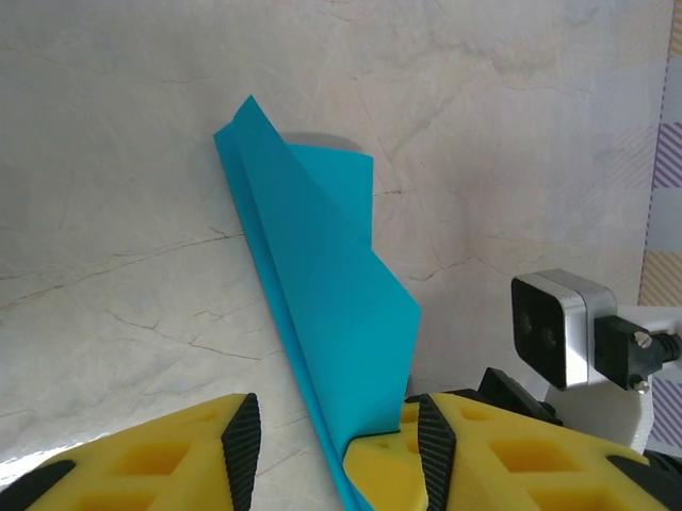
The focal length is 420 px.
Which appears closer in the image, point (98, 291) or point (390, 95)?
point (98, 291)

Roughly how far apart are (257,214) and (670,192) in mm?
636

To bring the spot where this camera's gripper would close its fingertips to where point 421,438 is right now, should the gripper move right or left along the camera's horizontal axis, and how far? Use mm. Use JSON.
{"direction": "right", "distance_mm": 18}

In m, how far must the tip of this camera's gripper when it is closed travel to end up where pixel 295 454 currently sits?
0.106

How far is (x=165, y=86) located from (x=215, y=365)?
0.097 meters

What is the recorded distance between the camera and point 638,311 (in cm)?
15.7

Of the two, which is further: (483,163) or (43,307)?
(483,163)

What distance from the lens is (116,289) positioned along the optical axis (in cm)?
12.9

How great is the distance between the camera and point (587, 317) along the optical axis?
6.20 inches

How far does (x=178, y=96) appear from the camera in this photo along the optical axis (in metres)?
0.136

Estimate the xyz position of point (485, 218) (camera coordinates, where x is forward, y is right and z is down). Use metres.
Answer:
(0.267, 0.096, -0.024)

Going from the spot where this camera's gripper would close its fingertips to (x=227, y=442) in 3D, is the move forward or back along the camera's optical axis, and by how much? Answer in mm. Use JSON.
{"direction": "back", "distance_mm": 23}

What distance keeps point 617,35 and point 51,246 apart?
1.604 feet

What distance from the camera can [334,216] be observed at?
0.143 metres

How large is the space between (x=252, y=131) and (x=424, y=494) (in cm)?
14.3

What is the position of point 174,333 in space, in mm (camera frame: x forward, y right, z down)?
(143, -55, 26)

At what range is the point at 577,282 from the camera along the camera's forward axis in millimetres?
173

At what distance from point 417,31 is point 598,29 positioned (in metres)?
0.255

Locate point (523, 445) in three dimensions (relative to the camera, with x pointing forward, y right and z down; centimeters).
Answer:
(7.0, 3.2, 3.2)

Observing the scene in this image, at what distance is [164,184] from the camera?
136 millimetres

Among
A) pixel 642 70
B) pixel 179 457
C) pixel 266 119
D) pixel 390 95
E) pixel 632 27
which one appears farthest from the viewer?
pixel 642 70

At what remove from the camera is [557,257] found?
0.350 metres

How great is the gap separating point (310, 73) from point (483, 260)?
0.543ft

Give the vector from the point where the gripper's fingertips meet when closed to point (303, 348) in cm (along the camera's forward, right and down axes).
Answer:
(7.2, -1.3, 0.1)

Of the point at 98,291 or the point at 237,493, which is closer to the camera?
the point at 237,493

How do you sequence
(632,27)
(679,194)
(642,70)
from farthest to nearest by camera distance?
1. (679,194)
2. (642,70)
3. (632,27)

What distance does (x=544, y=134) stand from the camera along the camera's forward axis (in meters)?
0.311
